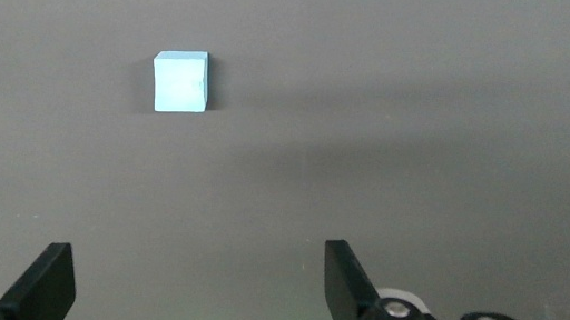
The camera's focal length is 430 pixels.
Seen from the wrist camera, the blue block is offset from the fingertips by 1.7 in left.
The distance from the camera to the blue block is 19.3 in.
